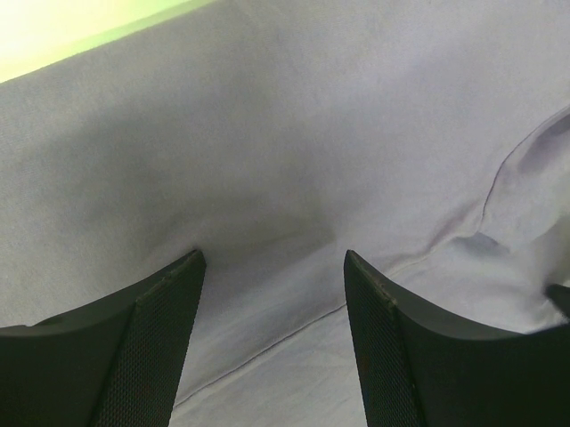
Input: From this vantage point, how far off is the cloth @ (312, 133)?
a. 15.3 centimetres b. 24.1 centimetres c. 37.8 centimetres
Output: a. 15.3 centimetres
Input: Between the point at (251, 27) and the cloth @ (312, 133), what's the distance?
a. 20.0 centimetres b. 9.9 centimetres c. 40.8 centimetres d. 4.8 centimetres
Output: d. 4.8 centimetres
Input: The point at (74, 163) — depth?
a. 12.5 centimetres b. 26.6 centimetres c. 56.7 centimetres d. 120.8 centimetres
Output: a. 12.5 centimetres
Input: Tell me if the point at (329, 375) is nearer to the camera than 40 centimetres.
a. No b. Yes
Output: b. Yes
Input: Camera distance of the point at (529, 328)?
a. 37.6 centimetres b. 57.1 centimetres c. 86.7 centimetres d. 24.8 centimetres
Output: d. 24.8 centimetres
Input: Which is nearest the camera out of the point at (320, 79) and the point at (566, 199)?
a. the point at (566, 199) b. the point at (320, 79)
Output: b. the point at (320, 79)
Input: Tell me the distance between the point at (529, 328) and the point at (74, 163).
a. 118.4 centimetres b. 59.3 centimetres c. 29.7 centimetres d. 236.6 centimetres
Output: c. 29.7 centimetres
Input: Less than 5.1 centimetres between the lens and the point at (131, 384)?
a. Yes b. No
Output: b. No
